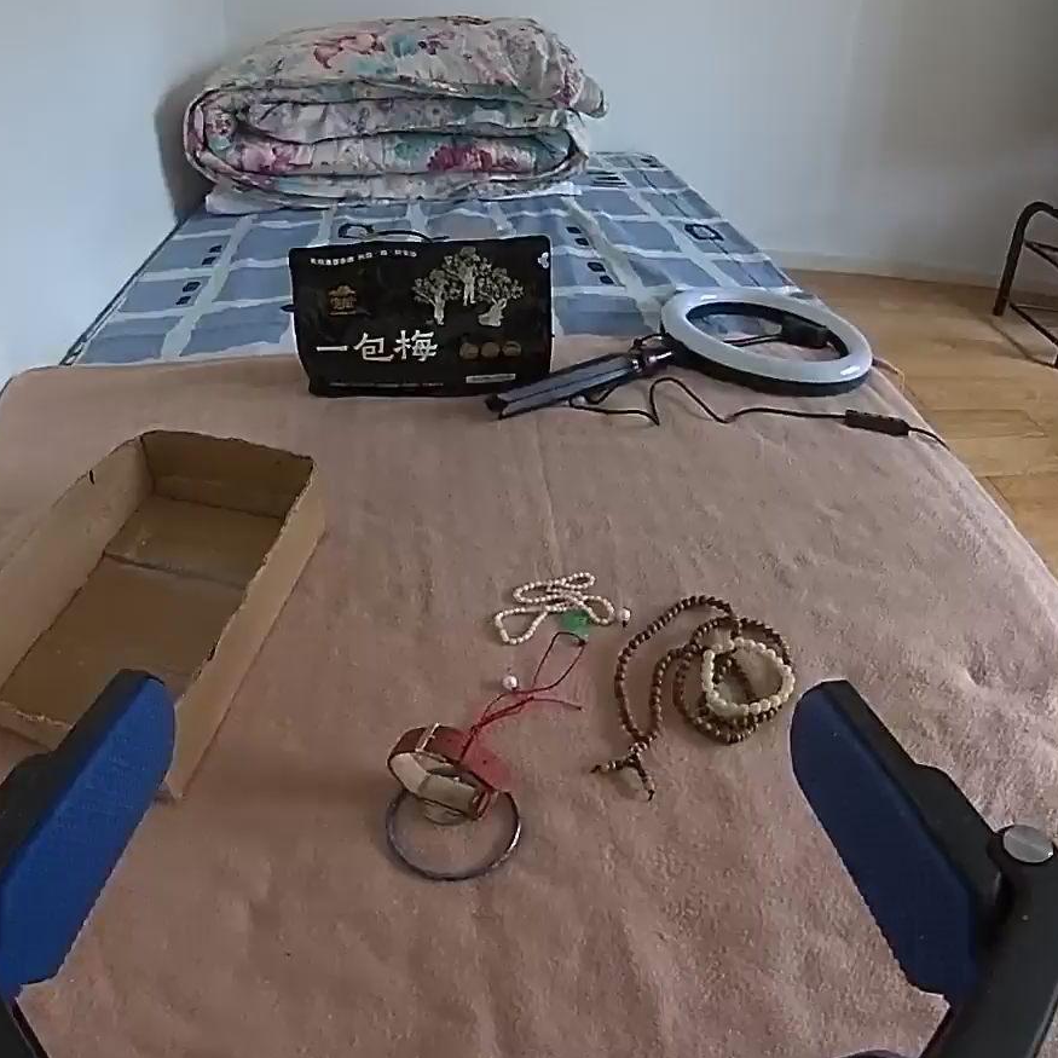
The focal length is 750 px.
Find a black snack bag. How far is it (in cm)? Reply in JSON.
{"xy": [388, 314], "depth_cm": 66.7}
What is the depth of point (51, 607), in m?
0.460
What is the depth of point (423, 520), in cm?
56.5
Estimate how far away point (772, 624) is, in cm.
47.5
